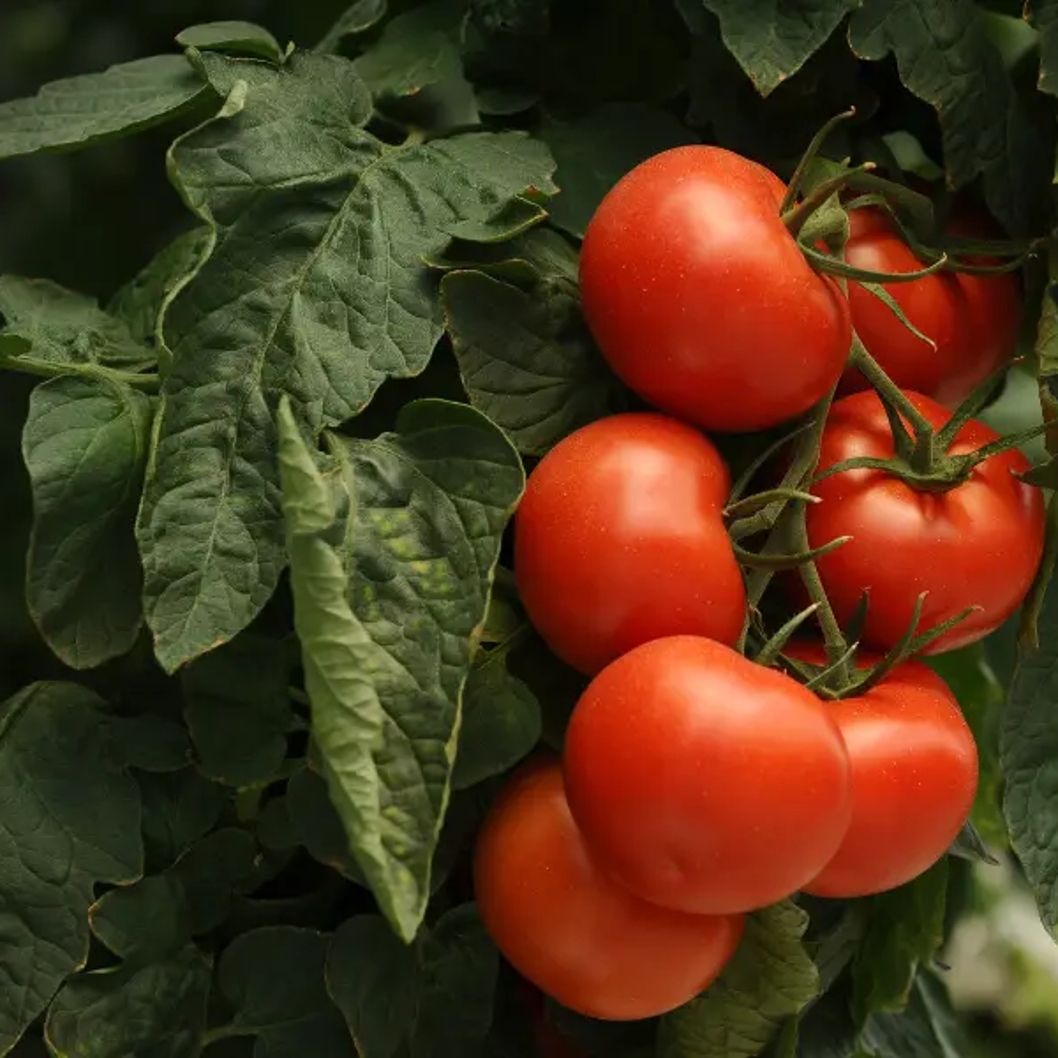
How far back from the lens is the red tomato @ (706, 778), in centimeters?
54.7 cm
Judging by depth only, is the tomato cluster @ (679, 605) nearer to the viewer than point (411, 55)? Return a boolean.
true
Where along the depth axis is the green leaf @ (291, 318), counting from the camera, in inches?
23.0 in
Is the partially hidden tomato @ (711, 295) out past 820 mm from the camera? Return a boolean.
false
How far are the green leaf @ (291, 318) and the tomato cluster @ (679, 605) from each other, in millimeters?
114 mm
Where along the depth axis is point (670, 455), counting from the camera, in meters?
0.583 m
